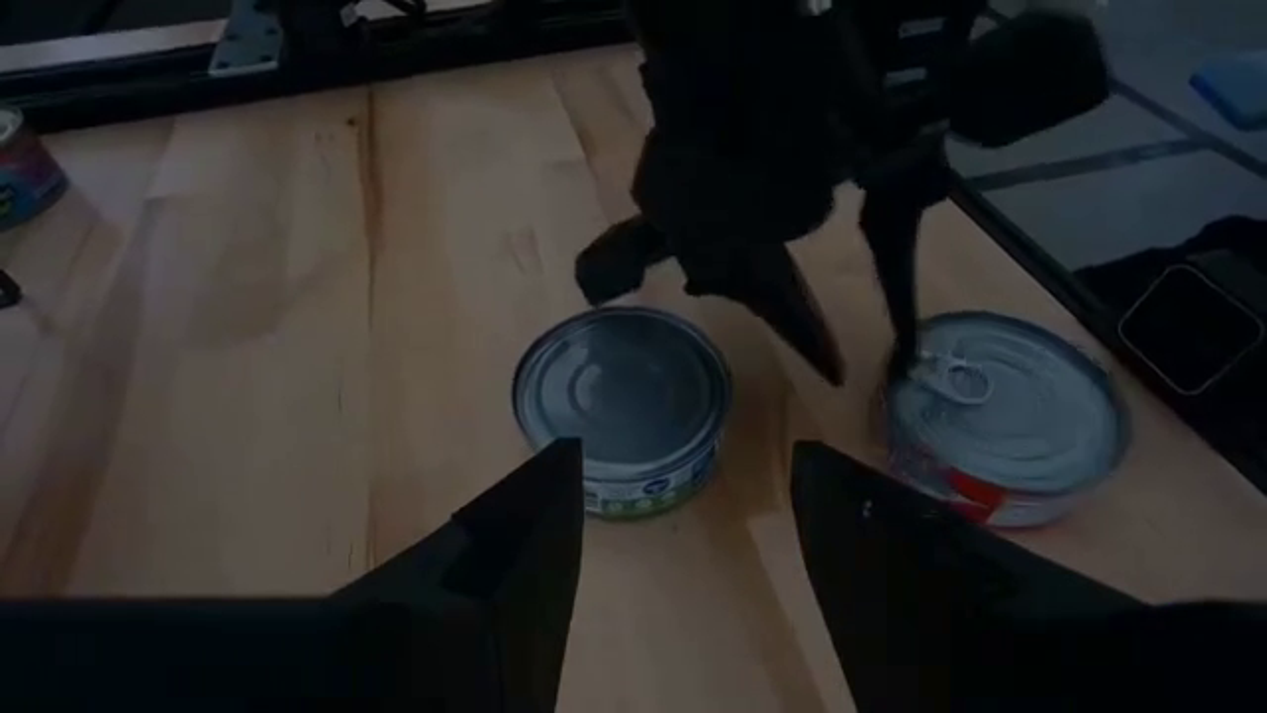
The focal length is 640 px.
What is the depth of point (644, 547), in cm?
24.4
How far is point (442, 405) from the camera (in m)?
0.291
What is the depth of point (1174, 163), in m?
1.736
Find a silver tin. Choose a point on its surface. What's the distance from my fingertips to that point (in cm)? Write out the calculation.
Where the fingertips would meet: at (697, 474), depth ≈ 11.0 cm
Silver tin: at (622, 375), depth ≈ 25.9 cm
Ahead = object depth - fingertip depth = 25.9 - 11.0 = 14.9 cm
Right of the fingertips ≈ -1.6 cm
Down from the fingertips ≈ -1.4 cm
Distance = √(ahead² + right² + down²) = √(14.9² + (-1.6)² + (-1.4)²) = 15.1 cm
